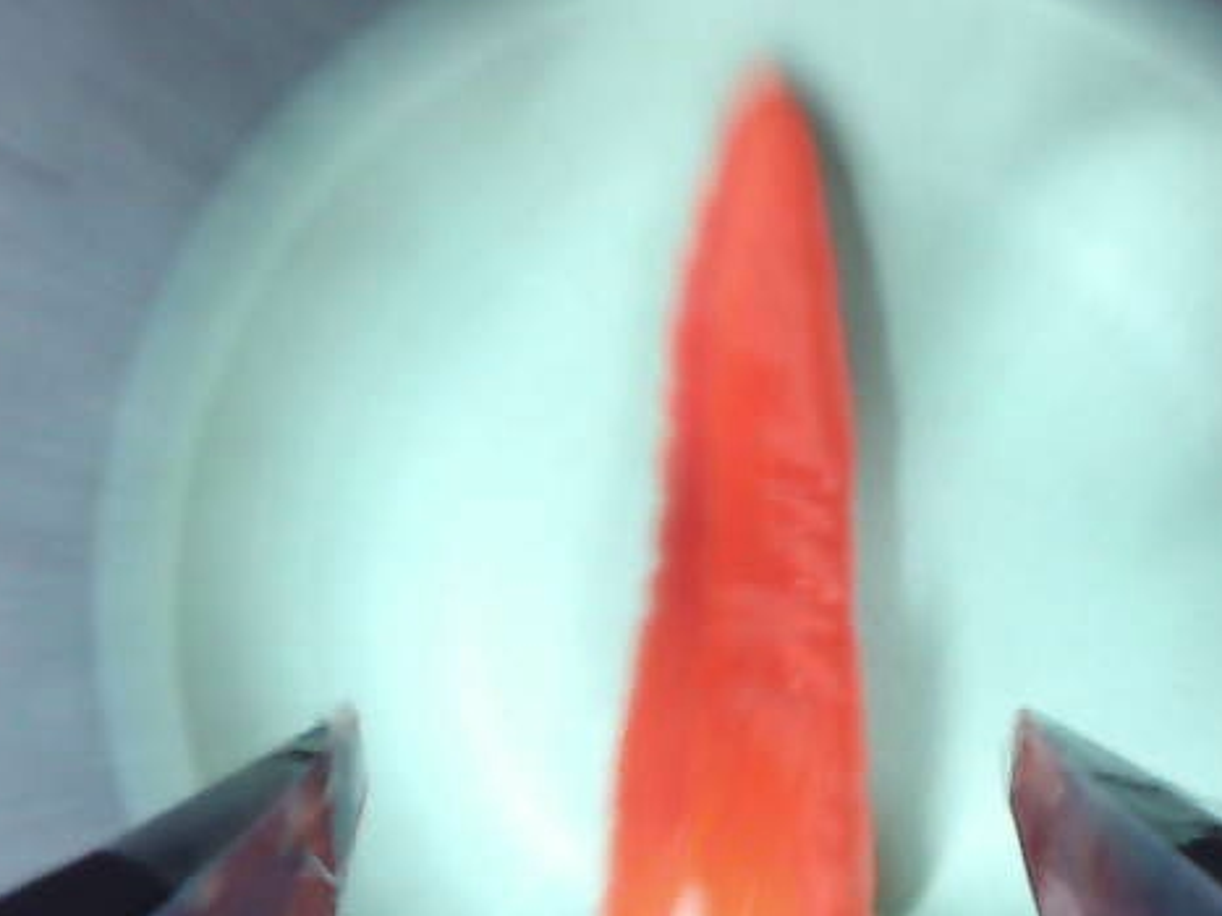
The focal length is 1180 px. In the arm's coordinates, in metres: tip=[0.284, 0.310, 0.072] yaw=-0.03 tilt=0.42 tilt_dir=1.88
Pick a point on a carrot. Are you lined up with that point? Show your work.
Carrot: at (741, 828)
Going straight down, the gripper lands at: (718, 710)
Error right in the picture ≈ 0.003 m
Error up in the picture ≈ -0.015 m
Picture right, in the arm's axes = (cos(yaw), sin(yaw)) = (cos(-0.03), sin(-0.03)) = (1.000, -0.030)
Picture up, in the arm's axes = (-sin(yaw), cos(yaw)) = (0.030, 1.000)
Move = error right · picture right + error up · picture up = 0.003 · (1.000, -0.030) + (-0.015) · (0.030, 1.000) = (0.003, -0.015) m
Target = tip + move = (0.284, 0.310) + (0.003, -0.015) = (0.287, 0.295) m
Distance to move = √(0.003² + (-0.015)²) = 0.015 m
Lined up (within 0.02 m)? 0.015 < 0.02, so yes
